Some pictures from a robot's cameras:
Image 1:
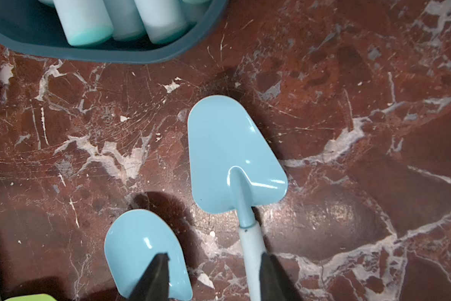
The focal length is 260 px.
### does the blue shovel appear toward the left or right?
left

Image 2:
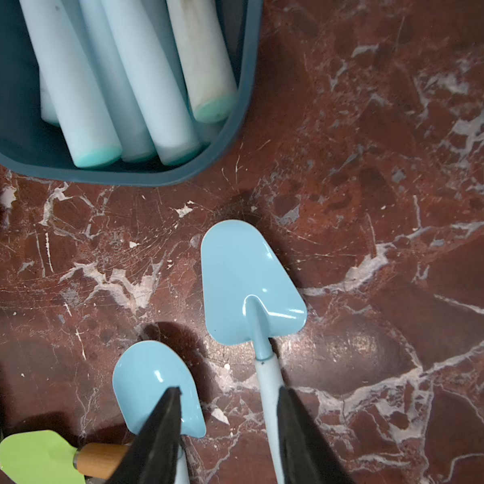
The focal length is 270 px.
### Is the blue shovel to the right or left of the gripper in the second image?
left

